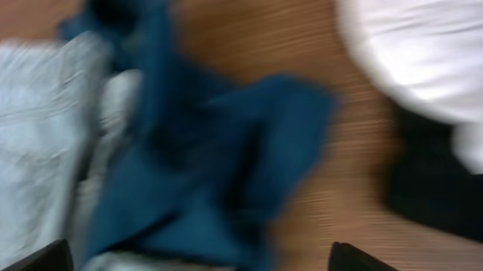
Which way is the dark blue garment at (221,154), left or right of the gripper jaws?
right
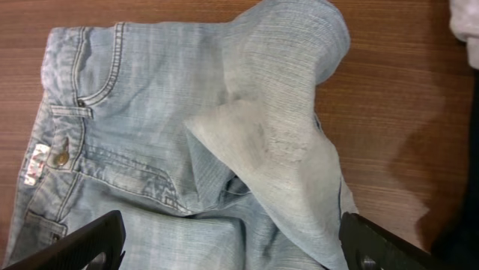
Which way is the brass button at (62,157), left or right of the gripper jaws?
left
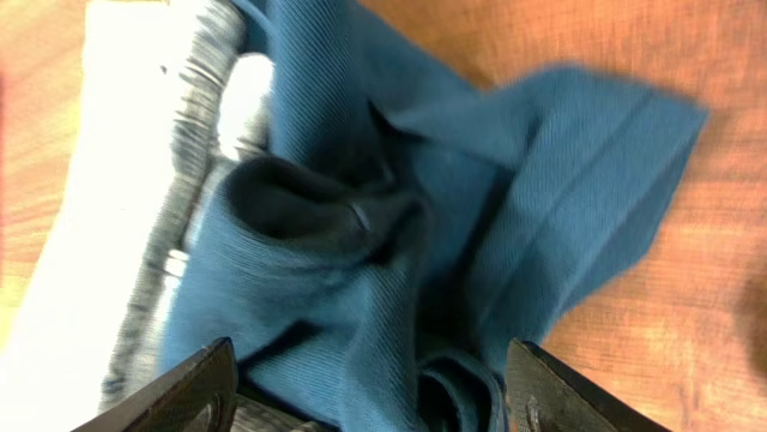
Which way is the dark blue garment at (448,204), left or right of the gripper jaws?
right
